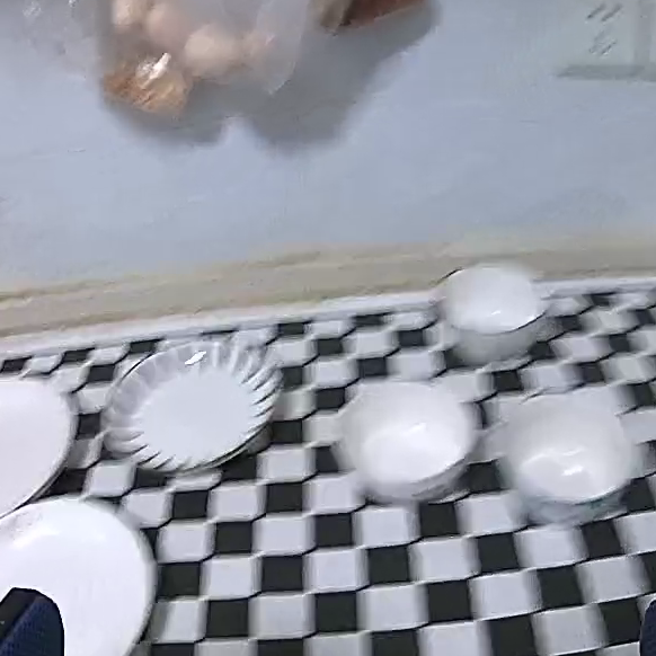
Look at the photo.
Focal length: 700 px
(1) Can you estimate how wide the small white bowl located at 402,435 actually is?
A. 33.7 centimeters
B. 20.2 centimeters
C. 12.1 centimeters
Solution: C
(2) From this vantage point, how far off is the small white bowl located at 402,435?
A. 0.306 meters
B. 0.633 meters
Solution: B
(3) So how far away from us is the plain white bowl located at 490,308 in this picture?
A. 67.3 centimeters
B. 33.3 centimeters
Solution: A
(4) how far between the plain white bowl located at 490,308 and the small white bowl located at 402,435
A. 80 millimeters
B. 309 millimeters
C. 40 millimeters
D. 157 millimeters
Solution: D
